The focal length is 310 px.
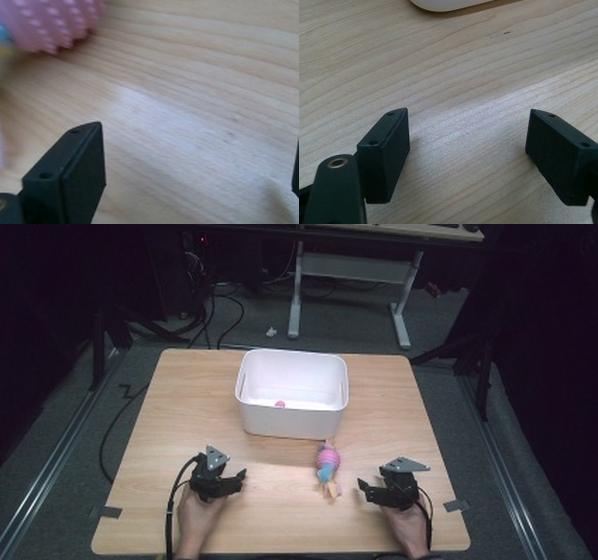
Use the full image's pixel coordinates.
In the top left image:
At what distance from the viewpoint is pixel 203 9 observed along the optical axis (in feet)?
0.529

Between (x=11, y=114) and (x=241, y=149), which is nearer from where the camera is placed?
(x=241, y=149)

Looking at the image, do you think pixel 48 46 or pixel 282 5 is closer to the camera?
pixel 48 46

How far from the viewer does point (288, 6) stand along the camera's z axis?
15.5 centimetres

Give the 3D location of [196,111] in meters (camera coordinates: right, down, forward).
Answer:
(0.020, 0.000, 0.130)

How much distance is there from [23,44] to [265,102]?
103 mm

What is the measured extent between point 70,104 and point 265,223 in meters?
0.094

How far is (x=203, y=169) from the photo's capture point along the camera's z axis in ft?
0.380

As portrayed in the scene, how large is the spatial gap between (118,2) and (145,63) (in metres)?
0.046

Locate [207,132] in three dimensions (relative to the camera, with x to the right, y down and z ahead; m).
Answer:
(0.024, 0.008, 0.124)

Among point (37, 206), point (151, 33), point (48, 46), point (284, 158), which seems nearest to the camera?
point (37, 206)

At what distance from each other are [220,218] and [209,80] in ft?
0.200

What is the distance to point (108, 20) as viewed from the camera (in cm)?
16.4

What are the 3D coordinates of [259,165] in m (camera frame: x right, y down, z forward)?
(0.042, 0.020, 0.114)

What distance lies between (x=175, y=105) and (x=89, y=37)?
0.059 metres

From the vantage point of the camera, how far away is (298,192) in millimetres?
104

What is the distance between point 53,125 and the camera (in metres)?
0.135

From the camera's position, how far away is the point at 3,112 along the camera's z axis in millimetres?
141

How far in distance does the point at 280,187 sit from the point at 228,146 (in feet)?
0.080

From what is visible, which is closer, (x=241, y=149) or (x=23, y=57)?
(x=241, y=149)

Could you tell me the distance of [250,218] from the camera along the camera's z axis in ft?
0.341

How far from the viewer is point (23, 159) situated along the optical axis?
12.8 centimetres

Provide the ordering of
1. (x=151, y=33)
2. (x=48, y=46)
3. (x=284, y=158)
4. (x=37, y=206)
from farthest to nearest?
(x=151, y=33)
(x=48, y=46)
(x=284, y=158)
(x=37, y=206)
